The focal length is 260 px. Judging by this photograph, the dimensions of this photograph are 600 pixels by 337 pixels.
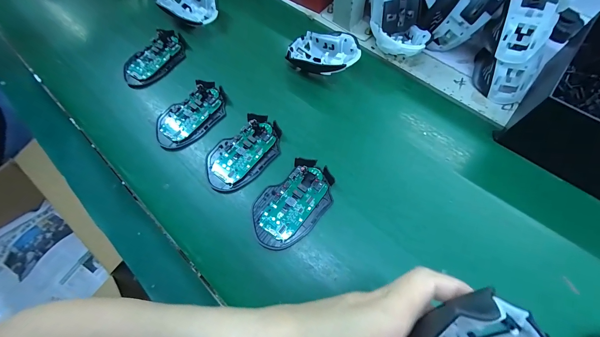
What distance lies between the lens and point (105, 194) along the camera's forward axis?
333 millimetres

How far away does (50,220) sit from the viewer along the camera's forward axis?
62.5 centimetres

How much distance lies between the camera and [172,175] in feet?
1.153

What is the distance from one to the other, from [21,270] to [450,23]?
0.987 meters

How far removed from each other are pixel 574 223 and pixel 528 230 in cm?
5.1

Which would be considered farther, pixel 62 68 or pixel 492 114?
pixel 62 68

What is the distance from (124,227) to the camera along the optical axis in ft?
1.048

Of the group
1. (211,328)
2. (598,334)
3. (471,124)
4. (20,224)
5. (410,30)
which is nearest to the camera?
(211,328)

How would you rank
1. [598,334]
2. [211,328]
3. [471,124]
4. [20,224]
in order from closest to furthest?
1. [211,328]
2. [598,334]
3. [471,124]
4. [20,224]

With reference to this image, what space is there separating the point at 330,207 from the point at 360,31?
0.313 m

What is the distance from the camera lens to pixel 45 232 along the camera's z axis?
62.0cm

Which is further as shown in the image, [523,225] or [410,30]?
[410,30]

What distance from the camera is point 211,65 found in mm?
457

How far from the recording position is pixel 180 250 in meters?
0.312

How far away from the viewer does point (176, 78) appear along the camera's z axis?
426 millimetres

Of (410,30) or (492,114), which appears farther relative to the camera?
(410,30)

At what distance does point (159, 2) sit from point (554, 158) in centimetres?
61.4

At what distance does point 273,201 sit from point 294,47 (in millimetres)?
248

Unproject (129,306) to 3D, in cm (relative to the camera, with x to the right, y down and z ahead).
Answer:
(-11.5, 9.3, 17.7)

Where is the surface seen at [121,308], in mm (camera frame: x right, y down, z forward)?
(-121, 95, 178)

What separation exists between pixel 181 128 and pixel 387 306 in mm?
347

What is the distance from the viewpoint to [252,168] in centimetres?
34.3

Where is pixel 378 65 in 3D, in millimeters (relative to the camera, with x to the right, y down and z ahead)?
(124, -162, 413)
